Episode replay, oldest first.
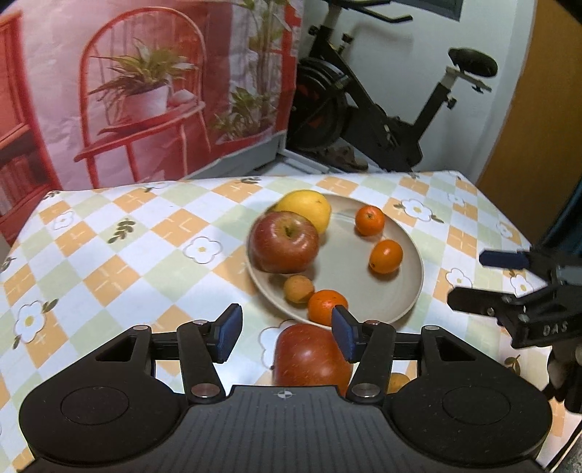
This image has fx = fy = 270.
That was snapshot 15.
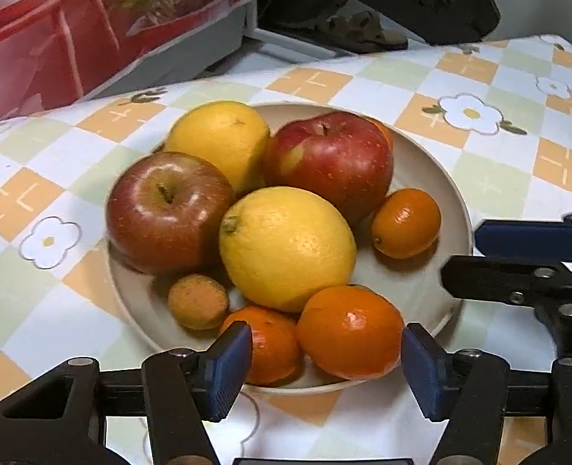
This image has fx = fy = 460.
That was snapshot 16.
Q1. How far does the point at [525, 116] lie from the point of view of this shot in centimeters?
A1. Approximately 34.2cm.

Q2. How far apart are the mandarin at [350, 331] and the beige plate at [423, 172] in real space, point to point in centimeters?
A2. Around 13.7cm, point to point.

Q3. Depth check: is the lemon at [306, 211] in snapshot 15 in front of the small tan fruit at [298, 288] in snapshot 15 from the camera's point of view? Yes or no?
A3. No.

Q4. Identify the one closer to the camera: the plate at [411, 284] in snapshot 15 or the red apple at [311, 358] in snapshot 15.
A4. The red apple is the nearer one.

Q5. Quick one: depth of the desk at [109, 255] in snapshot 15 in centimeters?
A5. Roughly 27.9cm.

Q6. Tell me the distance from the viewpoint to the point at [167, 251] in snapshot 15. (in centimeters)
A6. I'd say 29.5cm.

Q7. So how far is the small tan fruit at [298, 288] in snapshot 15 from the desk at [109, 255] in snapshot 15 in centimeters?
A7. About 22.8cm apart.

